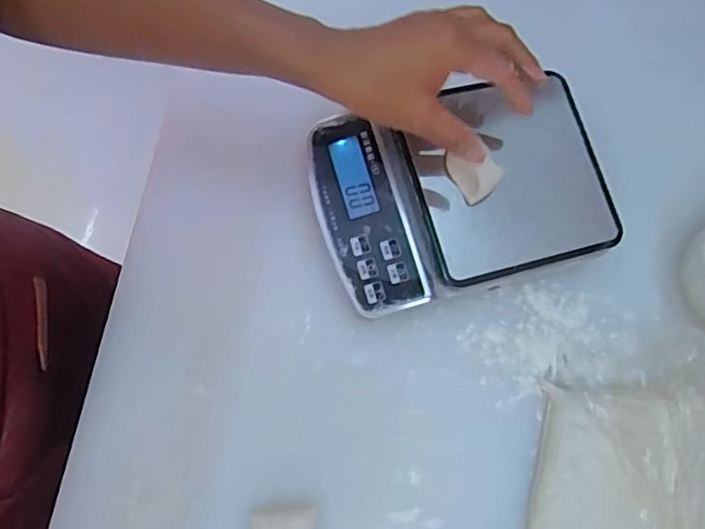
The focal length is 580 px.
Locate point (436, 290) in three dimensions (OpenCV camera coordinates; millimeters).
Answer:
(61, 19, 419)

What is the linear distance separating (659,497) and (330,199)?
1.031 ft

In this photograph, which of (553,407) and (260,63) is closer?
(260,63)

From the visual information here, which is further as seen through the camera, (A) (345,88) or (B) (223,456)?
(B) (223,456)

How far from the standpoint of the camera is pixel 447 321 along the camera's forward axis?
0.446m

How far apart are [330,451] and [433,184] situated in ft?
0.747

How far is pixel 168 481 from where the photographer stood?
39.4 cm

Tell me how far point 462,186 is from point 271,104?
15.5 centimetres

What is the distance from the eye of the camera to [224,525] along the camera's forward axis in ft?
1.288

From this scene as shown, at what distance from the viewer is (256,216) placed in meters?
0.440

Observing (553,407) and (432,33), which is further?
(553,407)

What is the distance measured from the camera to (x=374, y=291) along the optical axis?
16.40 inches

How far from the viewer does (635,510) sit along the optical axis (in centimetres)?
40.0

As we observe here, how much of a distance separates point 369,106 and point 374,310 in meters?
0.146

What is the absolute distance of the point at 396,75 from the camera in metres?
0.334

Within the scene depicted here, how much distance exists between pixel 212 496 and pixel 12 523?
0.532 ft

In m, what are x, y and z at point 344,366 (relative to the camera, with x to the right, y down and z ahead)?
(-0.006, 0.076, 0.427)

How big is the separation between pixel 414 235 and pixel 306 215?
8.3 centimetres

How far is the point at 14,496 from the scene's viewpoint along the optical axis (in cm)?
40.2

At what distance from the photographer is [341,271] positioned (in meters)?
0.424

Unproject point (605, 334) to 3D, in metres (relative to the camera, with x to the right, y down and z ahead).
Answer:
(0.204, 0.057, 0.464)
